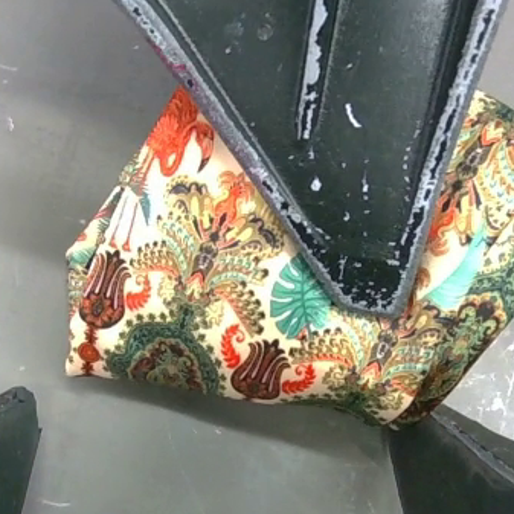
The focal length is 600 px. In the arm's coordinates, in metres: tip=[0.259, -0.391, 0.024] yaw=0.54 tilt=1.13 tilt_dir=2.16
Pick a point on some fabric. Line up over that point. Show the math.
Fabric: pixel (194, 296)
Spot straight below the gripper: (208, 400)
Gap right in the picture: about 0.002 m
Gap up in the picture: about 0.015 m
Picture right, in the arm's axes = (cos(yaw), sin(yaw)) = (cos(0.54), sin(0.54)) = (0.858, 0.514)
Picture up, in the arm's axes = (-sin(yaw), cos(yaw)) = (-0.514, 0.858)
Move = gap right * picture right + gap up * picture up = 0.002 * (0.858, 0.514) + 0.015 * (-0.514, 0.858) = (-0.006, 0.014) m
New position = tip + move = (0.259, -0.391) + (-0.006, 0.014) = (0.253, -0.377) m
Length of the move = sqrt((-0.006)^2 + 0.014^2) = 0.015 m
Lined up before the move (within 0.02 m)? 0.015 < 0.02, so yes
